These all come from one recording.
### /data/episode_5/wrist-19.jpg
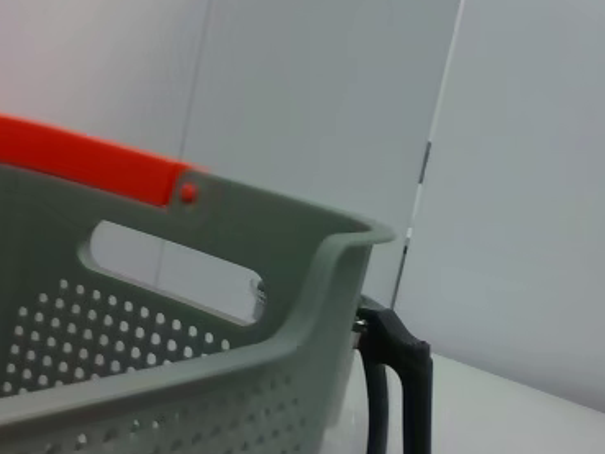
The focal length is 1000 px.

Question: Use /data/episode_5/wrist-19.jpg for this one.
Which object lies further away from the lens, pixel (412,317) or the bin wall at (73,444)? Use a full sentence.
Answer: Out of pixel (412,317) and the bin wall at (73,444), the one further from the camera is pixel (412,317).

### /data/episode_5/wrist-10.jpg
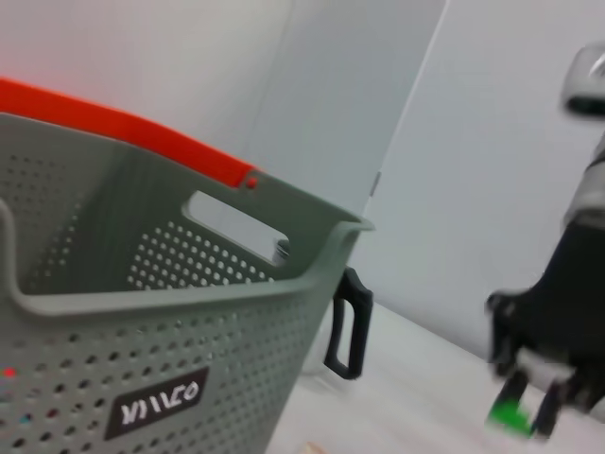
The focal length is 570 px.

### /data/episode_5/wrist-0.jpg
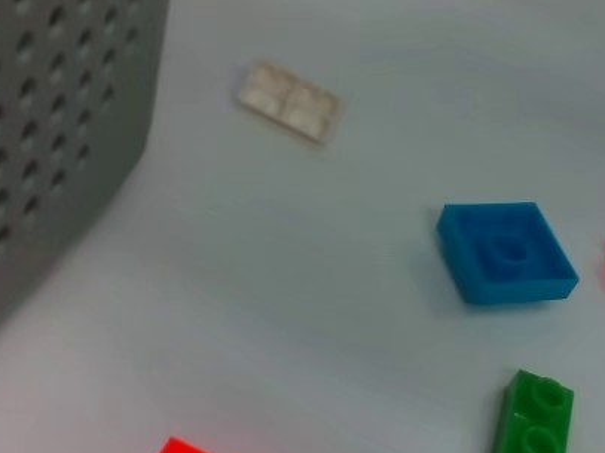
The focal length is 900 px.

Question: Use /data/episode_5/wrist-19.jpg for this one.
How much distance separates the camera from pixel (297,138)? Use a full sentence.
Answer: The estimated depth of pixel (297,138) from the camera is 79.5 cm.

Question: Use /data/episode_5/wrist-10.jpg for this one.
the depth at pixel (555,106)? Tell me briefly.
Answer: The picture puts pixel (555,106) at a depth of 84.3 cm.

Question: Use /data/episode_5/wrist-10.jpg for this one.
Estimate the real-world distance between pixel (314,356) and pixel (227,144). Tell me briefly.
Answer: The distance separating pixel (314,356) and pixel (227,144) is roughly 25.2 cm.

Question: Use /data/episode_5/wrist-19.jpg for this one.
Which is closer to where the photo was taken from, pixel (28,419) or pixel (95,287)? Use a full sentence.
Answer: Between pixel (28,419) and pixel (95,287), the one more in the foreground is pixel (28,419).

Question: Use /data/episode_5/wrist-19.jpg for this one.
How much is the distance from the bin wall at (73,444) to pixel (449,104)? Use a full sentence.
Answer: The distance separating the bin wall at (73,444) and pixel (449,104) is roughly 77.5 cm.

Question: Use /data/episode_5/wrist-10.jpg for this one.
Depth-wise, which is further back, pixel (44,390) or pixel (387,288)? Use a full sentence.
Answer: Comparing pixel (44,390) with pixel (387,288), the object at greater depth is pixel (387,288).

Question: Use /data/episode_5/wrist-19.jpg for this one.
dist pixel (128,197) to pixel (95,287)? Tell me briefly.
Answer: The estimated distance from pixel (95,287) to pixel (128,197) is 4.9 cm.

